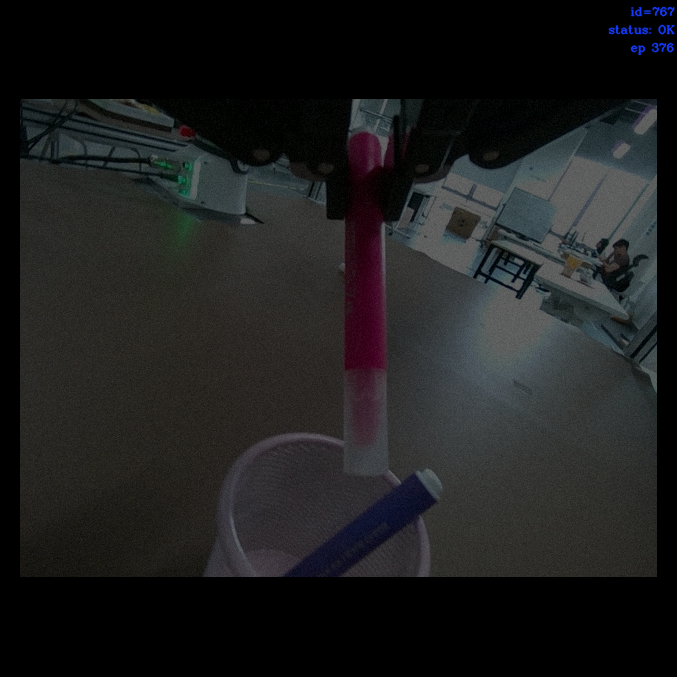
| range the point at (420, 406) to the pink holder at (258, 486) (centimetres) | 29.3 |
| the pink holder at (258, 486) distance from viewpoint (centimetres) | 18.2 |
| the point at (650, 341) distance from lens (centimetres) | 107.9 |
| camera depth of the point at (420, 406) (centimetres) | 44.3 |
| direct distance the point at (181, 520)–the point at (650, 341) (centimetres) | 130.3 |
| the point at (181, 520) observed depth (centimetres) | 22.9 |
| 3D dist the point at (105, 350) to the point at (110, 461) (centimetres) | 12.4 |
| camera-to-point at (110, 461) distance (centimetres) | 24.5 |
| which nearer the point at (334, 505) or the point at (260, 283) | point at (334, 505) |
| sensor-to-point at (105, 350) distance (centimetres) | 33.3 |
